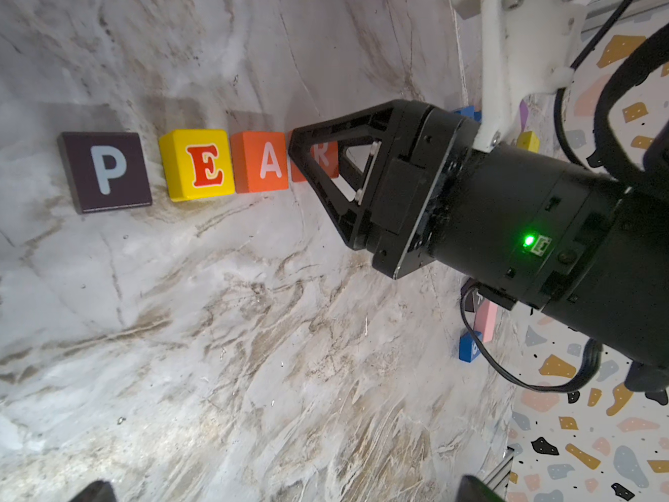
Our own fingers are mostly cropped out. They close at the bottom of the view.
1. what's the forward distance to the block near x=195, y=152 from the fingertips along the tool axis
It's 11cm.
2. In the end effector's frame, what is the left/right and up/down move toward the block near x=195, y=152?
Move the gripper 4cm to the left and 7cm up.
